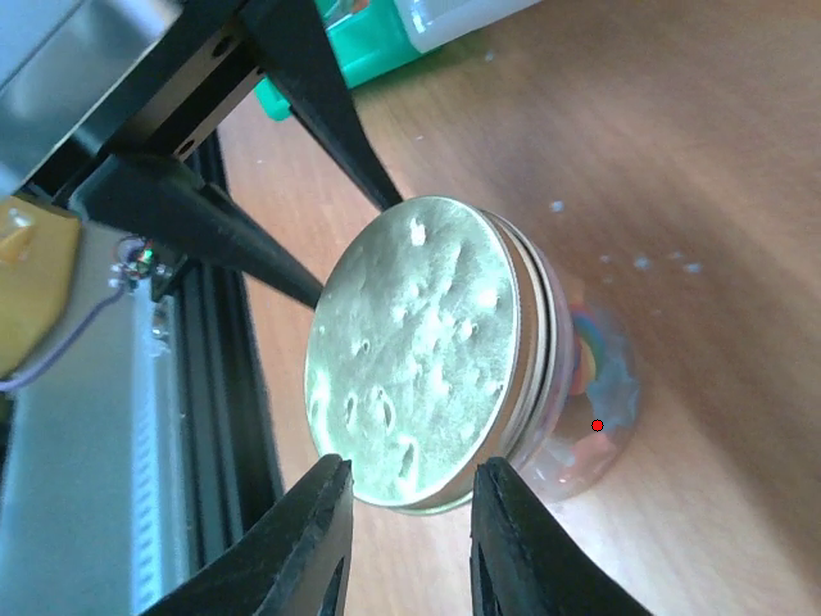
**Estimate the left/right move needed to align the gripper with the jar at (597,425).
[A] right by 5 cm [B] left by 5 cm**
[A]

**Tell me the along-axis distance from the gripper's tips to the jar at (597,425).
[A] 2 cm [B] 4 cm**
[B]

